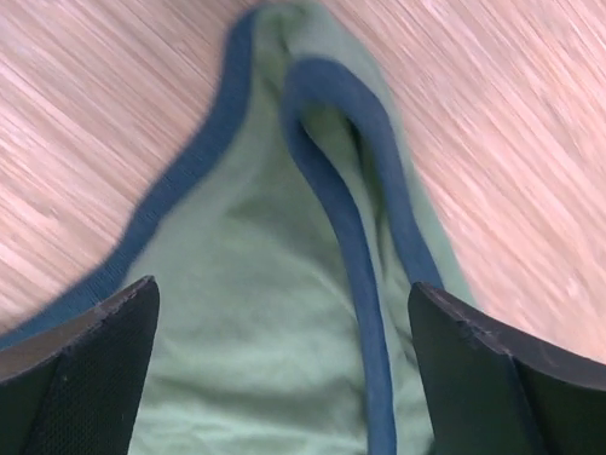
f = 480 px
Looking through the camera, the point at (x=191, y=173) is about 203 millimeters away.
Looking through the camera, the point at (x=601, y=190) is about 231 millimeters away.
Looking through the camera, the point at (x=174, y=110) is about 196 millimeters away.
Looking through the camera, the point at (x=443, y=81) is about 208 millimeters away.
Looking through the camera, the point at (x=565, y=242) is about 235 millimeters away.
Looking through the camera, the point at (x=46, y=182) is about 196 millimeters away.
